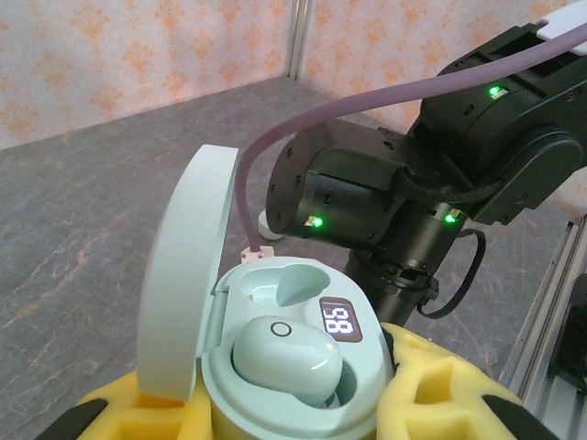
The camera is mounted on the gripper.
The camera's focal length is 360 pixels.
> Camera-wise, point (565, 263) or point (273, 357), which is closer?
Point (273, 357)
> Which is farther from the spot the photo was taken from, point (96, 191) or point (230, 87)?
Point (230, 87)
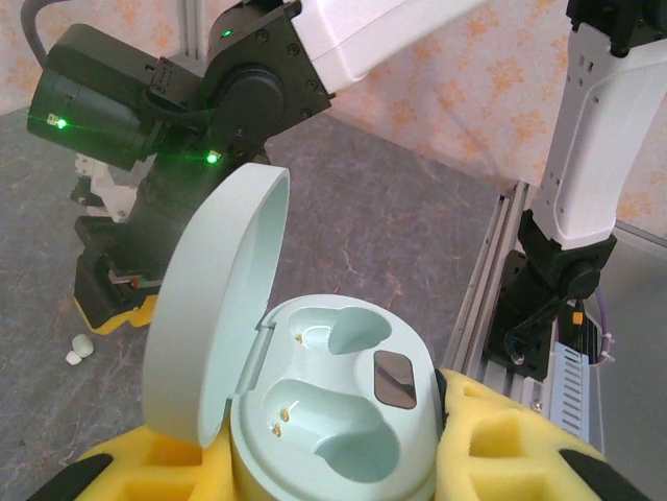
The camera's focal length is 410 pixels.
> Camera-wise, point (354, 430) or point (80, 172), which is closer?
Point (354, 430)
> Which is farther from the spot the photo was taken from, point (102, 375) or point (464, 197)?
Point (464, 197)
